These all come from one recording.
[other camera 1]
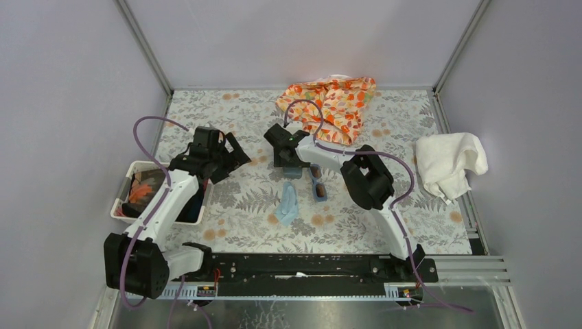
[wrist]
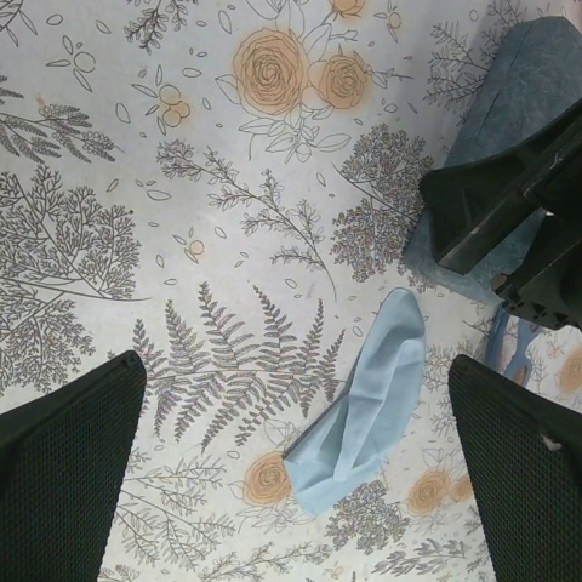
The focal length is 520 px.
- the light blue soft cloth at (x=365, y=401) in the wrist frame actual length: 5.9 in.
